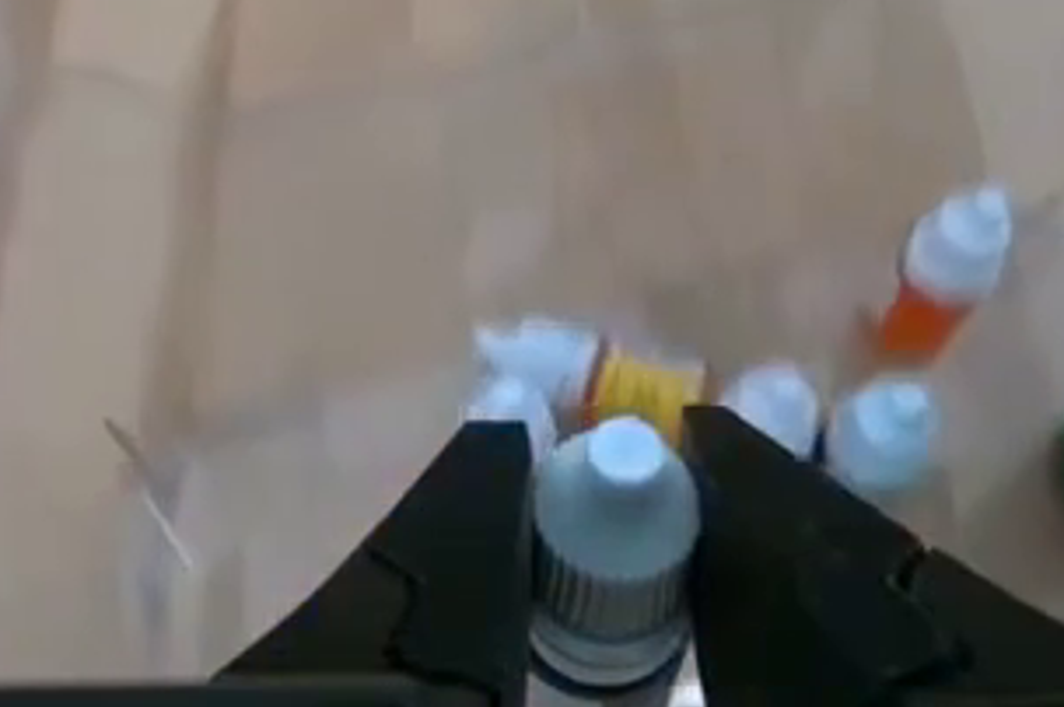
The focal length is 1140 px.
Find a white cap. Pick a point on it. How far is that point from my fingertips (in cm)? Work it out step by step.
Where the fingertips would meet: at (603, 450), depth ≈ 10.9 cm
White cap: at (887, 414), depth ≈ 21.0 cm
Ahead = object depth − fingertip depth = 21.0 − 10.9 = 10.1 cm
Right of the fingertips ≈ 6.3 cm
Down from the fingertips ≈ 1.1 cm
Straight-line distance = √(ahead² + right² + down²) = √(10.1² + 6.3² + 1.1²) = 12.0 cm
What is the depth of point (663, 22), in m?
0.295
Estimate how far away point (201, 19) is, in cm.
29.4
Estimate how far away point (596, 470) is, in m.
0.089
